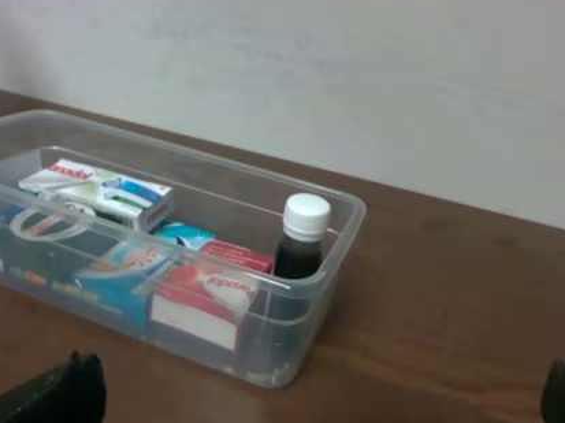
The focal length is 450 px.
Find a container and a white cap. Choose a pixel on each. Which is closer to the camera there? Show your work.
Container: pixel (219, 182), depth ≈ 37.1 cm
White cap: pixel (307, 208), depth ≈ 28.1 cm
Comparison: 28.1 < 37.1
Closer to the camera: white cap
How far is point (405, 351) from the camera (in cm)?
34.8
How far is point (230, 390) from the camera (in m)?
0.294
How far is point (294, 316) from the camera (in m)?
0.261
